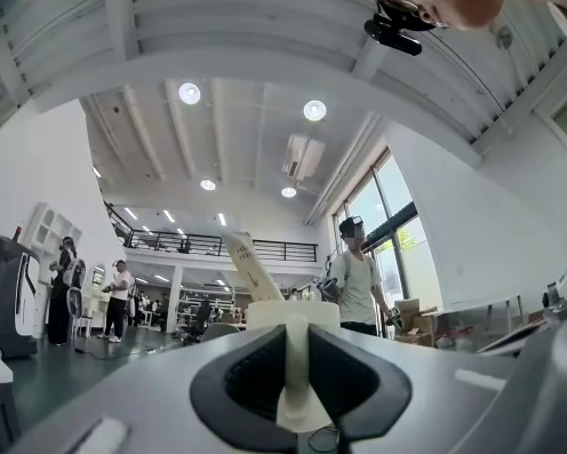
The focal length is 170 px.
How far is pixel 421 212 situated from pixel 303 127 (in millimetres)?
4252

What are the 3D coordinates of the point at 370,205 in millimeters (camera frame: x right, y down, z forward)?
(2439, -644, 4494)

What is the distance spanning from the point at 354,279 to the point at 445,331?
5.794ft

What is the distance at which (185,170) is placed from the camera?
22.594ft

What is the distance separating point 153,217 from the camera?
24.215 ft

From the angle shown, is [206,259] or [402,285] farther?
[206,259]

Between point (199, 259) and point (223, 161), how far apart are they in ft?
12.335

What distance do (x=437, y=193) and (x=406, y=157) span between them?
111.4cm

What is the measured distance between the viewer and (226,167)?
22.251 ft

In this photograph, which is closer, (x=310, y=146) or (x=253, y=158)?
(x=310, y=146)

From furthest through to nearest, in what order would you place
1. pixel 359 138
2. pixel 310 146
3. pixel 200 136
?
1. pixel 200 136
2. pixel 310 146
3. pixel 359 138

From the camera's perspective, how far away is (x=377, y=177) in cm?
421.2

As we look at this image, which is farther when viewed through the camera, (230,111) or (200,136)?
(200,136)

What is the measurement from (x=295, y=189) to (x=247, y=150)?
2.339m

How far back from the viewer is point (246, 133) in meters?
5.555

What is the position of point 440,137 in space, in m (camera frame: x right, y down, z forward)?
(1.621, -0.987, 1.315)

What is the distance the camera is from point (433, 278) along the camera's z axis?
7.486 ft

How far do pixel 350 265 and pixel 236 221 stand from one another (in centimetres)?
688.9

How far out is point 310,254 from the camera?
7239 millimetres

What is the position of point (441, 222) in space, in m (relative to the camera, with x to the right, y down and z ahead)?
(2.423, -0.120, 2.061)

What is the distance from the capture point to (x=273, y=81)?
3.679 ft

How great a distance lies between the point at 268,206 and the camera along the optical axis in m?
7.737

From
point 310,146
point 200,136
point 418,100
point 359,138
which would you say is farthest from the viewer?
point 200,136
